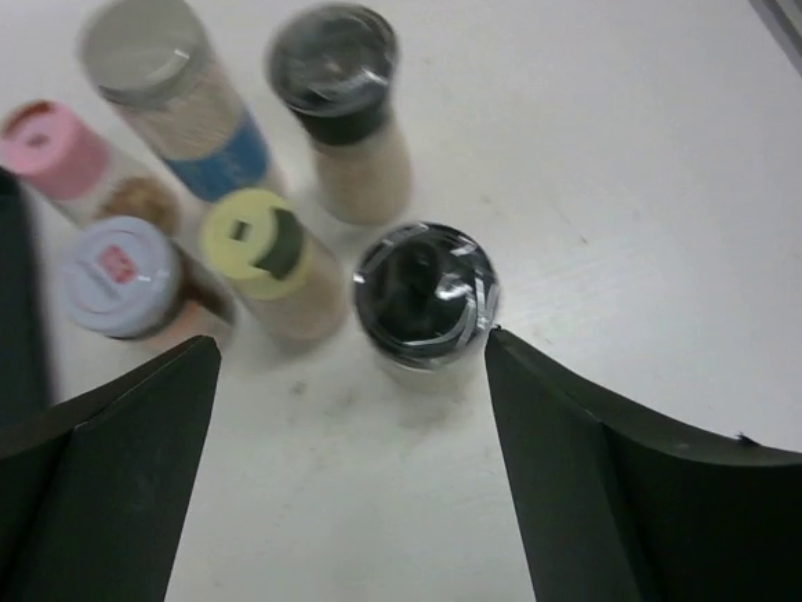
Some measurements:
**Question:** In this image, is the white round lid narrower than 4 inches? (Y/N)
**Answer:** Y

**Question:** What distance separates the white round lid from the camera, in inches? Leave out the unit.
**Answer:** 11

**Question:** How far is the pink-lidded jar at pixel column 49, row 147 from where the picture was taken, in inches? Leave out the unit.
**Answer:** 11

